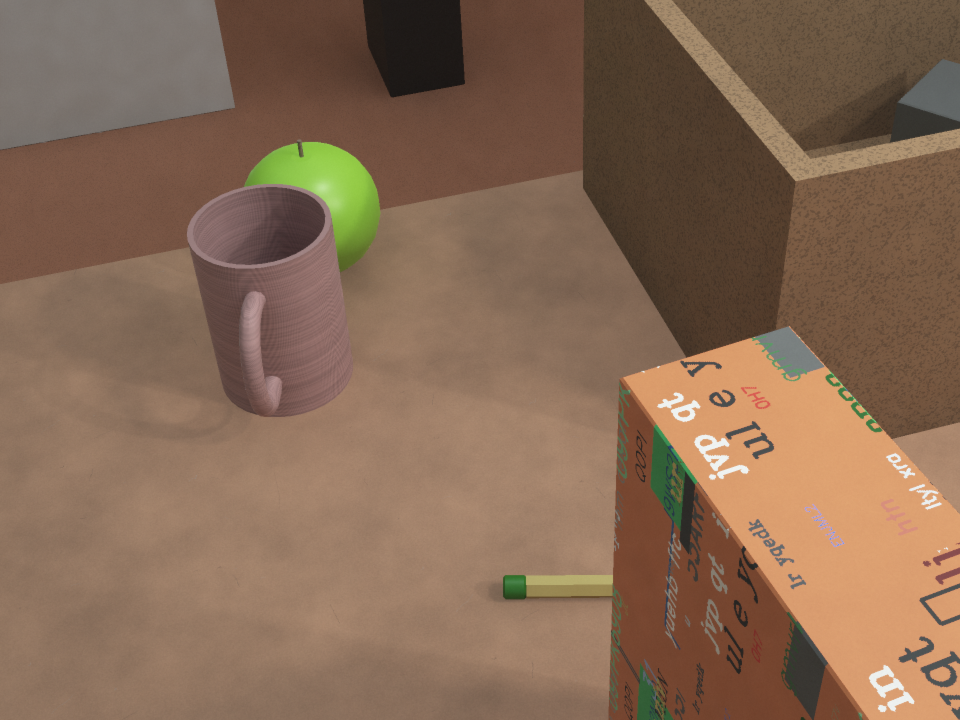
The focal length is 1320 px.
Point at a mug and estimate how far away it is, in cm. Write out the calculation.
Location: (273, 298)
Opposite edges: (249, 186), (303, 413)
Span in pixels = √((303 - 249)² + (413 - 186)²) = 233 px
Actual span ≈ 12.0 cm
Distance from the camera = focal length · actual span / span in pixels = 1320 · 12.0 / 233 = 68.0 cm
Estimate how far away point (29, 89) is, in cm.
249.6
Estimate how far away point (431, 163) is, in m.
2.46
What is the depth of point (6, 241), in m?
2.33
